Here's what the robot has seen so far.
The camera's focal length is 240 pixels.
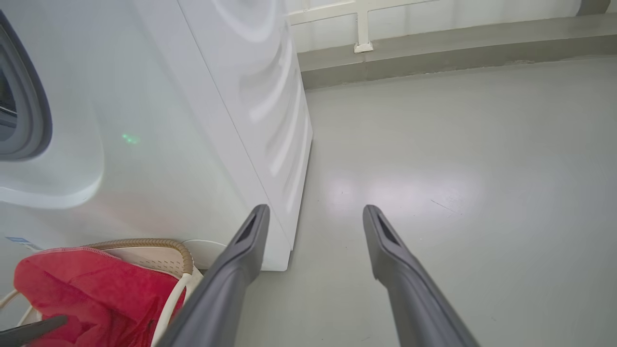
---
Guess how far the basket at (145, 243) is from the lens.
36.5 centimetres
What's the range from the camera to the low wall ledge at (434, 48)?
84.6 centimetres
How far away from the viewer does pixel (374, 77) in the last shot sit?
90.3 centimetres
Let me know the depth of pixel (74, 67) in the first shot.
17.5 centimetres
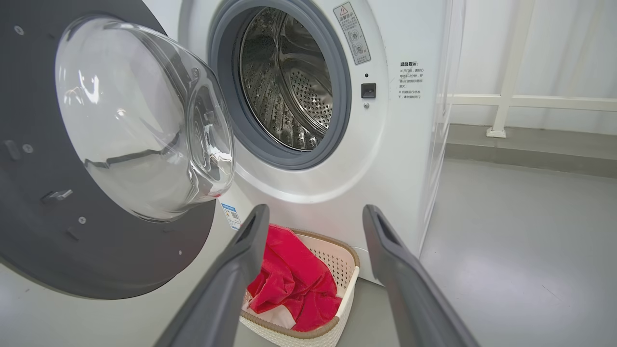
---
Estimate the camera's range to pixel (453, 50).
37.5 centimetres
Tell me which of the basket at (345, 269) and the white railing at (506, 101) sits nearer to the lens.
The basket
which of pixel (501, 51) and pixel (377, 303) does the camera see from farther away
Pixel (501, 51)
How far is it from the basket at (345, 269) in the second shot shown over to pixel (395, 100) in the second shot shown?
38.5 centimetres
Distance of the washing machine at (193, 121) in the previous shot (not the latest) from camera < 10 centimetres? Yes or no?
No
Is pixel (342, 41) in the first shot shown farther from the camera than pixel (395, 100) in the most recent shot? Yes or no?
Yes
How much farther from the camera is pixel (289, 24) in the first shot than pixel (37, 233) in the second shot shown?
31.6 centimetres
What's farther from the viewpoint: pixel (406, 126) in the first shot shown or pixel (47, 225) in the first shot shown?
Pixel (406, 126) in the first shot shown
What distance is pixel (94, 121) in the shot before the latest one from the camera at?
23.0 centimetres
